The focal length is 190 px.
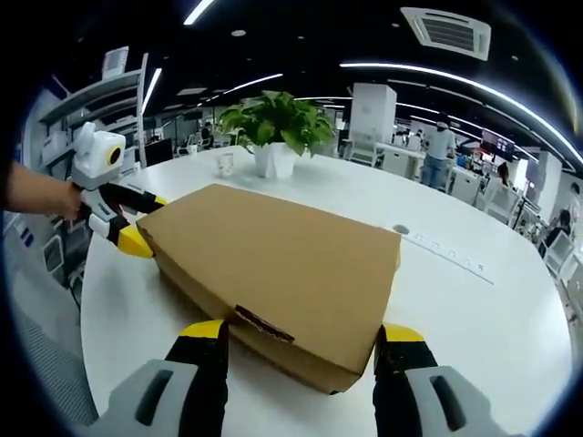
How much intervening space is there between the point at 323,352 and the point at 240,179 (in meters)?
0.644

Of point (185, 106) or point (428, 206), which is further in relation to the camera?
point (185, 106)

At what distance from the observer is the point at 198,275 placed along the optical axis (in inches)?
4.76

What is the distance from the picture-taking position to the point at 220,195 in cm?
23.5

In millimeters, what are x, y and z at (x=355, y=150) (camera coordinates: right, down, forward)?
(964, -1448, 3007)

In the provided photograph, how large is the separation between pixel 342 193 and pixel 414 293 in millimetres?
379

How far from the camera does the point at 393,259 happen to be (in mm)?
140

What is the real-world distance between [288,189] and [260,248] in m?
0.425

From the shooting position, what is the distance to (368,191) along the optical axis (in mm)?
583

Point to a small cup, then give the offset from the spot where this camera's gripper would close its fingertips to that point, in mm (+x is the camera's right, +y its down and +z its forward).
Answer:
[225,162], offset (-288, -323, 516)

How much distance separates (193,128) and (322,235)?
7.032 meters

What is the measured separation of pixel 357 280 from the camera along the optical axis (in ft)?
0.396

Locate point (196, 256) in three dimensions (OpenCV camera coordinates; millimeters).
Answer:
(-82, 17, 137)

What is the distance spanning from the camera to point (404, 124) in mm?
4922

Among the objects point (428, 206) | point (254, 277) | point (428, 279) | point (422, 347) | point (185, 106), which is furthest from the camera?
point (185, 106)

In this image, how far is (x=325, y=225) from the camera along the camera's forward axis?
0.179 meters

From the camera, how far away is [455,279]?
250mm

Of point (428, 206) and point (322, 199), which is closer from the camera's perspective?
point (322, 199)
